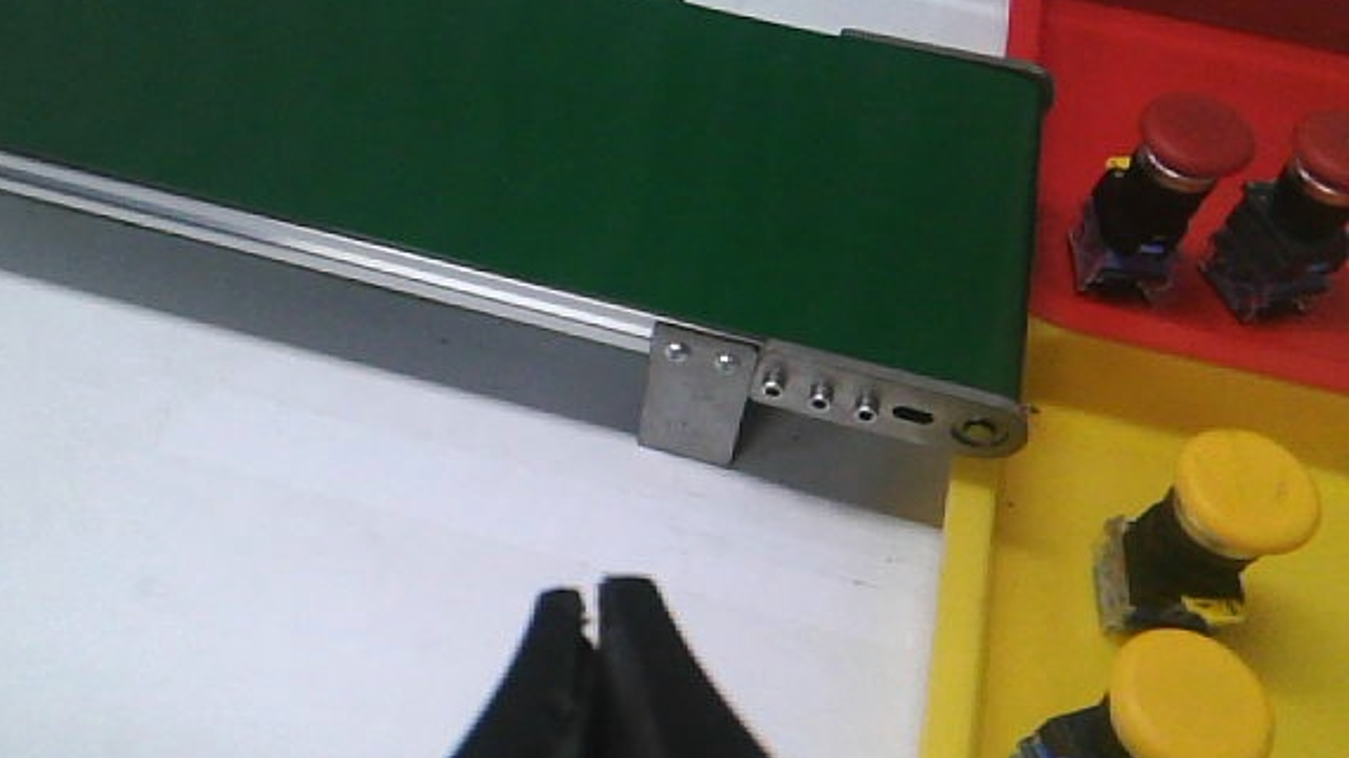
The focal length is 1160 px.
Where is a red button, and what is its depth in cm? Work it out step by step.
Location: (1194, 135)
Edge pixels: (1157, 96), (1232, 171)
Size in pixels = √((1232 - 1157)² + (171 - 96)²) = 106 px
Actual size ≈ 3.7 cm
Depth = focal length · actual size / size in pixels = 1160 · 3.7 / 106 = 40.5 cm
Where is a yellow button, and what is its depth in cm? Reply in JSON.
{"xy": [1189, 709], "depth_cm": 28.2}
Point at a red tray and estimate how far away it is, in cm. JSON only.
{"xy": [1130, 12], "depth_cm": 56.1}
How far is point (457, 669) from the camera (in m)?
0.360
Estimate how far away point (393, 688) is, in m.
0.355
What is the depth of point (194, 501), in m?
0.390
